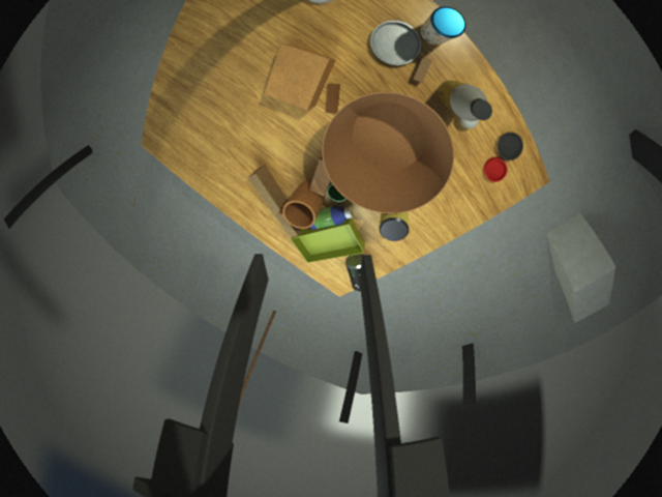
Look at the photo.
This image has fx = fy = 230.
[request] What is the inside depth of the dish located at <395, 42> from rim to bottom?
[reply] 1.4 cm.
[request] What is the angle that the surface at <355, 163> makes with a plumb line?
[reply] 20 degrees.
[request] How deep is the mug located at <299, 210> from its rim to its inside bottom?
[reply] 10.4 cm.
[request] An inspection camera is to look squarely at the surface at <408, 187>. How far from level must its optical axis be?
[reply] 16 degrees.
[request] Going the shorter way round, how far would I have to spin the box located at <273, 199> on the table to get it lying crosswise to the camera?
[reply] 63 degrees.
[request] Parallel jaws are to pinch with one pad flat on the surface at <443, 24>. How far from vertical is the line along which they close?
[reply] 1 degree.
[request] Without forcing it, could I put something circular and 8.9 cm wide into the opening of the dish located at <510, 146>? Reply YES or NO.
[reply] NO.
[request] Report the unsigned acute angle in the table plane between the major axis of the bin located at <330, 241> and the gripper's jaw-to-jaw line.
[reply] 27 degrees.
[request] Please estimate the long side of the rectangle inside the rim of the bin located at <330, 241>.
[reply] 19.4 cm.
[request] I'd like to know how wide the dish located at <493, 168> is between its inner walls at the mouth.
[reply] 5.3 cm.
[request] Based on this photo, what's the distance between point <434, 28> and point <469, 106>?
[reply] 12.7 cm.
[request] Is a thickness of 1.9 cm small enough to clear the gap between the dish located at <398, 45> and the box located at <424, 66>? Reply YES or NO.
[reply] NO.
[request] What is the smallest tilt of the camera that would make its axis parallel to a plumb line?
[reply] 46 degrees.
